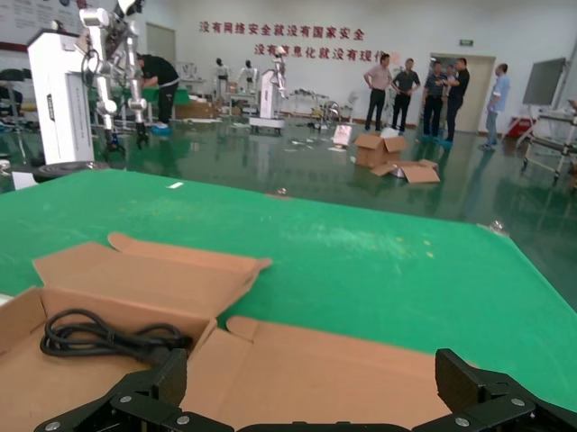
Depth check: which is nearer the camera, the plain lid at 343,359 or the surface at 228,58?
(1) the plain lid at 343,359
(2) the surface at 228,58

(1) the plain lid at 343,359

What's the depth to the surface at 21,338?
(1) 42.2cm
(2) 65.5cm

(1) 42.2cm

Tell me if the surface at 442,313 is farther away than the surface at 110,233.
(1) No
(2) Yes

(1) No

